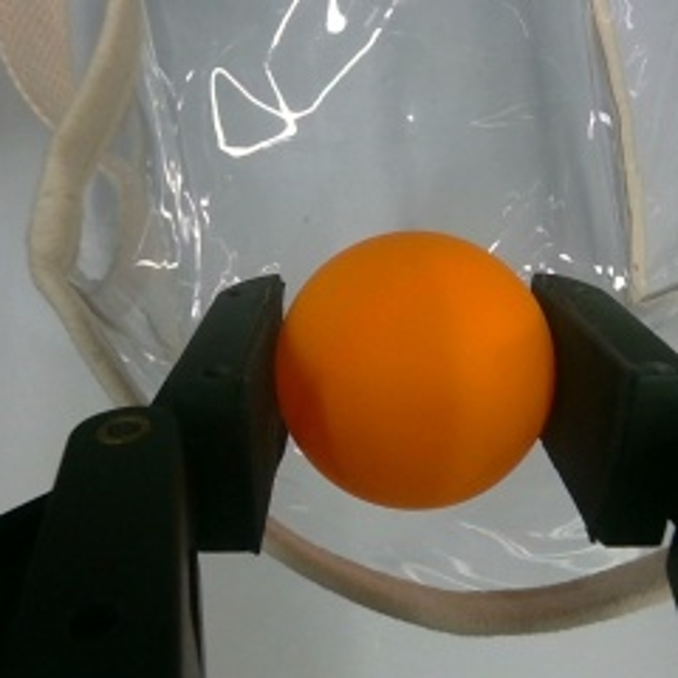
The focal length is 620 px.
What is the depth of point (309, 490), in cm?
29.9
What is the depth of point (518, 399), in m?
0.089
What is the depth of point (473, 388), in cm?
8.7
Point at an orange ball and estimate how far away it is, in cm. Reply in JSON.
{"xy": [416, 363], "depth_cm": 8.7}
